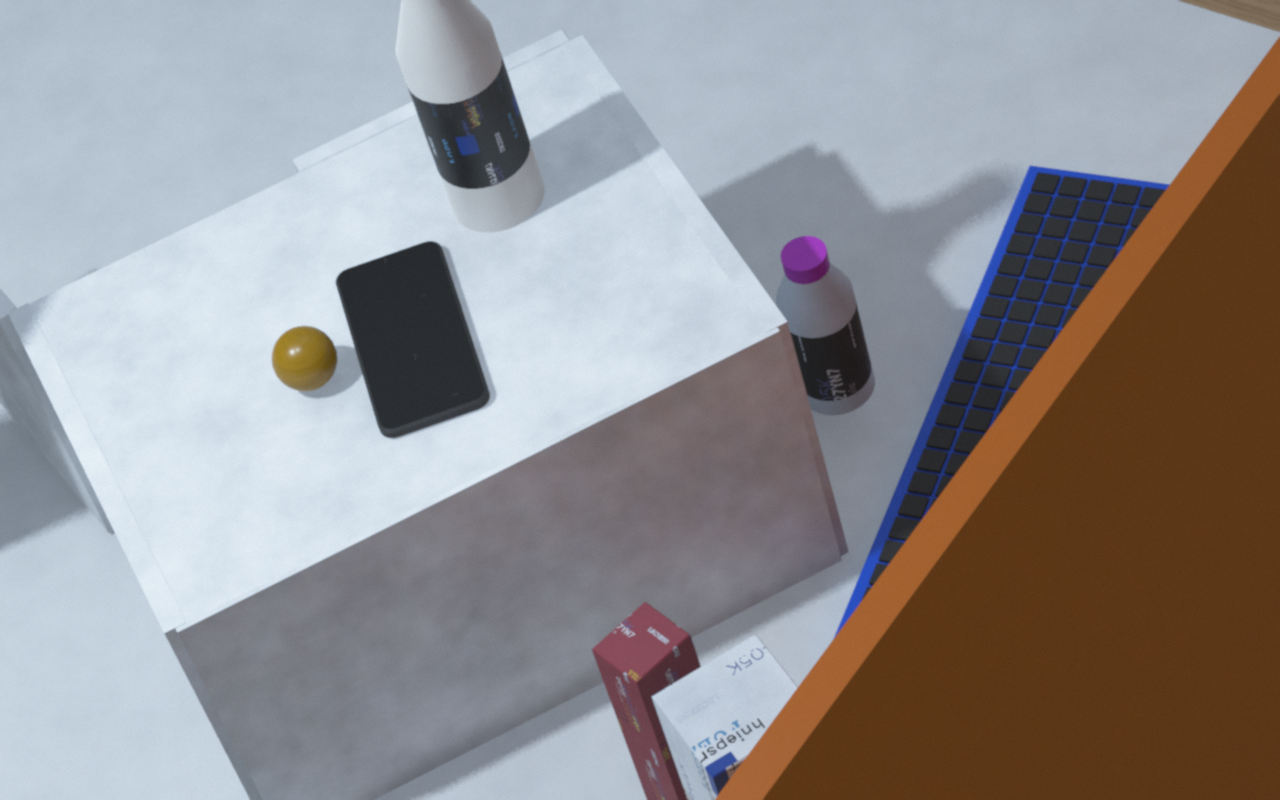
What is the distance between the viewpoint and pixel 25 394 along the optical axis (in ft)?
7.860

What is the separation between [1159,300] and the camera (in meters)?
1.839

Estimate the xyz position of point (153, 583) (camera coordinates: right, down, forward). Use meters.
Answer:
(-0.285, 0.108, 2.116)

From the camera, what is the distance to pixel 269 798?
222.1cm

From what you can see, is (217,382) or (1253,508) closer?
(1253,508)

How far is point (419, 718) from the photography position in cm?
223.3

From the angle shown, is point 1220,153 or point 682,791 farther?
point 682,791

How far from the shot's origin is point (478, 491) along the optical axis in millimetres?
2121

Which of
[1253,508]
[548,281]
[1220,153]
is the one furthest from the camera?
[548,281]

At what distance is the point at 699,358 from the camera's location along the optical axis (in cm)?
214.1

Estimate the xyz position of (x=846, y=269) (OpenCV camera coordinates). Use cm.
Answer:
(14.1, -8.9, 247.1)

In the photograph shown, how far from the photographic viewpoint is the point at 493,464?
2.121 metres

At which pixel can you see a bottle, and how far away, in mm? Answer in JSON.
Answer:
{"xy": [824, 328], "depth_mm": 2324}

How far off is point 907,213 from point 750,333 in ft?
1.240

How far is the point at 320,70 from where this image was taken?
8.894 ft

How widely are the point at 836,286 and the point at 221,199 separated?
0.546m

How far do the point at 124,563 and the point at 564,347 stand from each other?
16.81 inches

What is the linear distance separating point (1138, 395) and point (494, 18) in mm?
968
